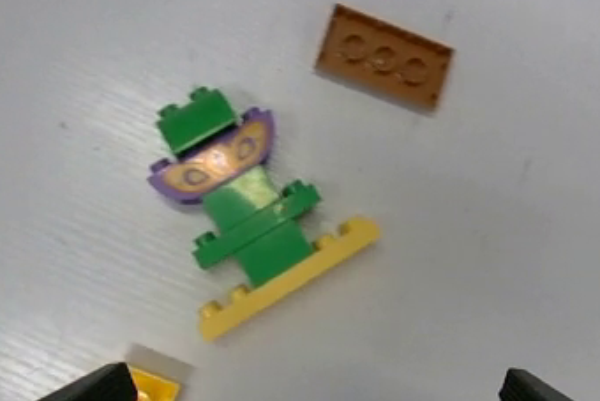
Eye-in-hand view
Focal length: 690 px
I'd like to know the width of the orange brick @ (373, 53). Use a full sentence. The real width of the orange brick @ (373, 53) is roughly 3.2 cm.
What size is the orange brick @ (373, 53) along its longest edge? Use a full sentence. At full length, the orange brick @ (373, 53) measures close to 6.2 cm.
